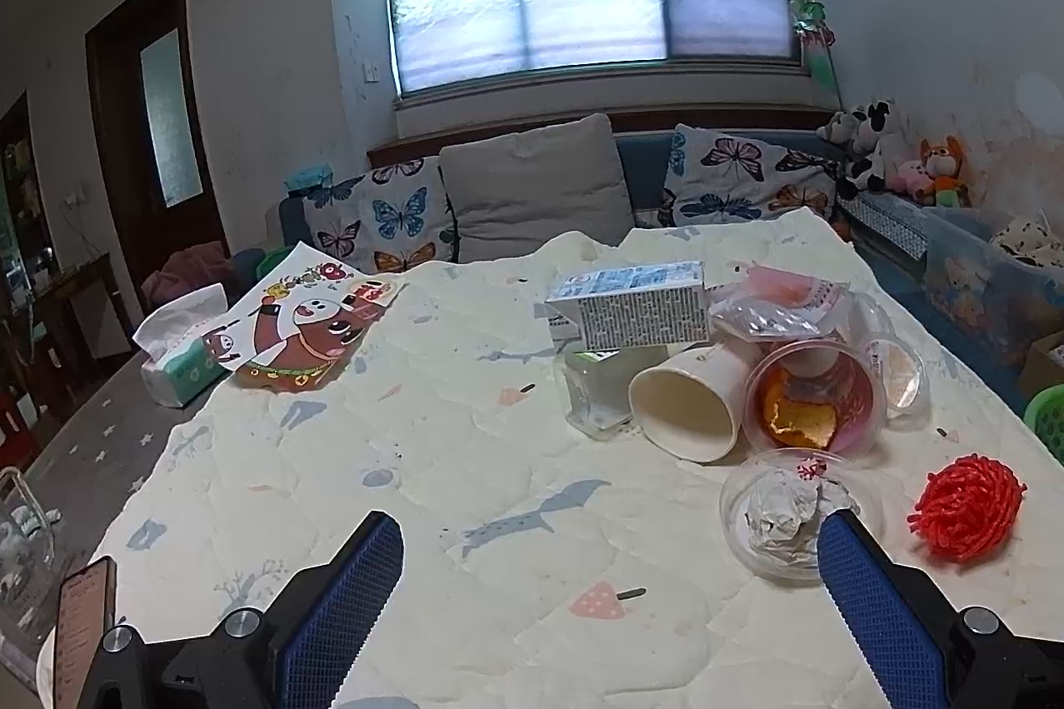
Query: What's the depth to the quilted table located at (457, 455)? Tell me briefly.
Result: The quilted table is at a depth of 35.3 cm.
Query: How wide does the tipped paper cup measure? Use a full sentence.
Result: A gripper closing on the tipped paper cup needs an opening of about 7.4 cm.
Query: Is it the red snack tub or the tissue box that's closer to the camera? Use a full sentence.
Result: Of the tissue box and the red snack tub, the one nearer the lens is the red snack tub.
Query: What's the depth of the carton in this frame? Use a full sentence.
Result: In this image, the depth of the carton is roughly 32.8 cm.
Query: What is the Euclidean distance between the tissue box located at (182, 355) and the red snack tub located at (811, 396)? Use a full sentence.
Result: The direct distance between the tissue box and the red snack tub works out to 65.0 cm.
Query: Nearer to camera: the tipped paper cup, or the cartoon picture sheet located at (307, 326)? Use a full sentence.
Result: Between the tipped paper cup and the cartoon picture sheet, the one more in the foreground is the tipped paper cup.
